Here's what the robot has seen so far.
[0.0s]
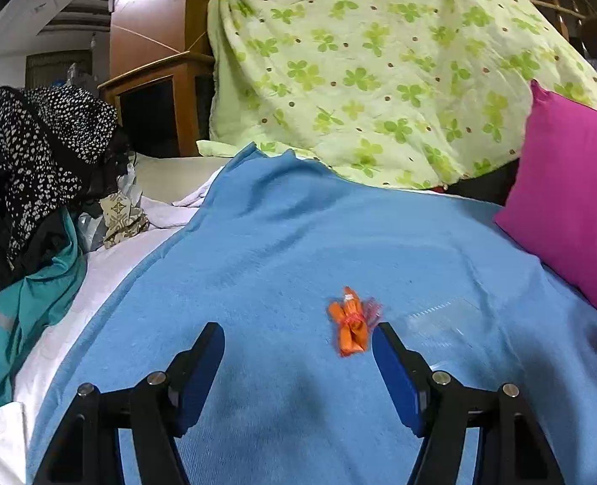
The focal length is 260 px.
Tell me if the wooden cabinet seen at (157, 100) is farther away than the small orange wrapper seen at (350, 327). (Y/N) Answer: Y
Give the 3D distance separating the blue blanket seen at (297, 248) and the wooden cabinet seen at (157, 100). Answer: 81.5 centimeters
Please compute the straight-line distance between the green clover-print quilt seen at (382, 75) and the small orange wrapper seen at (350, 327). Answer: 91.1 centimeters
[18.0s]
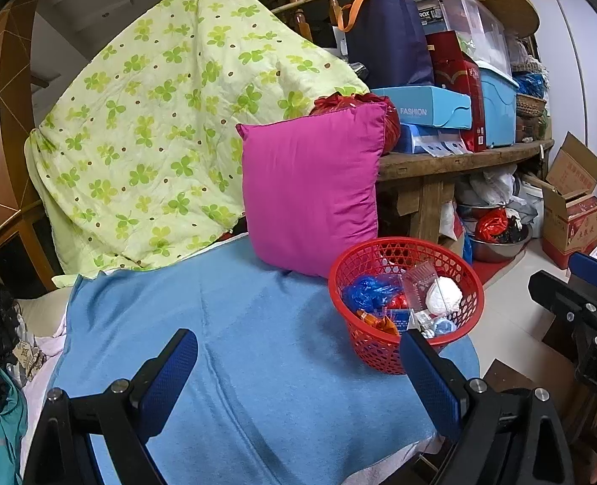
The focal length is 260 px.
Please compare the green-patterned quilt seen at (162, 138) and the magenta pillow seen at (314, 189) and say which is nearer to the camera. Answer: the magenta pillow
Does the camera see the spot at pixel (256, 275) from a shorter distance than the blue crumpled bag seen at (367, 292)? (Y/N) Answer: N
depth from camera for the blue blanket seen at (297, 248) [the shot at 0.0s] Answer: 40.3 centimeters
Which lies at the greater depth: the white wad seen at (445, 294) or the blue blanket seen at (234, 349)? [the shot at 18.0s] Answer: the blue blanket
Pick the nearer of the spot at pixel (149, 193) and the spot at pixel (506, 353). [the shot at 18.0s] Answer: the spot at pixel (506, 353)
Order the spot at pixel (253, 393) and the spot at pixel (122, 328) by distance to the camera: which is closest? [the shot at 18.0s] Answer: the spot at pixel (253, 393)
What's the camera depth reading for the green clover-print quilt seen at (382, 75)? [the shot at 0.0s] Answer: 77.1 centimeters
